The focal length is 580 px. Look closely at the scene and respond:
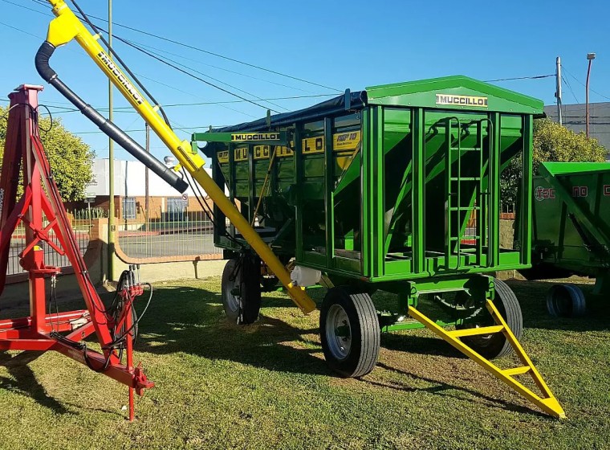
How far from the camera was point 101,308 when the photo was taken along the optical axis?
19.1 ft

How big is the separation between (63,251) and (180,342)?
86.6 inches

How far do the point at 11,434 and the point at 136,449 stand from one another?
45.5 inches

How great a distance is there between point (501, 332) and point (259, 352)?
9.53 feet

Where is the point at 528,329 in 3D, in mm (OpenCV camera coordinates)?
(3225, 1499, 8352)

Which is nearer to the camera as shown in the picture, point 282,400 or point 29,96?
point 282,400

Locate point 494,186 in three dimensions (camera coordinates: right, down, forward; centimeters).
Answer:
(207, -41, 630)

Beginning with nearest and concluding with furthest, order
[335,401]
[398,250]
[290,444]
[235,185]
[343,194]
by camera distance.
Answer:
1. [290,444]
2. [335,401]
3. [343,194]
4. [398,250]
5. [235,185]

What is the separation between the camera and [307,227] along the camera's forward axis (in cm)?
770

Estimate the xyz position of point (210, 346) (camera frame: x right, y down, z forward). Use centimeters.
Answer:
(-124, 160, 760)

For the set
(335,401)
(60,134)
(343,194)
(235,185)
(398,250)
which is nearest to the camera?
(335,401)

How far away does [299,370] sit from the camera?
6484 mm

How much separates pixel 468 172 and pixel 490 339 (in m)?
1.98

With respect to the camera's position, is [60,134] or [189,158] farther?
[60,134]

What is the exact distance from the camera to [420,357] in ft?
22.9

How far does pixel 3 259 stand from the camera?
6797 mm

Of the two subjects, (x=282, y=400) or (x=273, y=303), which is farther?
(x=273, y=303)

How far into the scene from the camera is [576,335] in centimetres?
796

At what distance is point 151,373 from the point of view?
6.39m

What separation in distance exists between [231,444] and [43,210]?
3.50 meters

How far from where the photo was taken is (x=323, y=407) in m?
5.29

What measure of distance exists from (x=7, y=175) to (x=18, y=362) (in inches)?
87.0

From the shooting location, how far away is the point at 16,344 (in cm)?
616
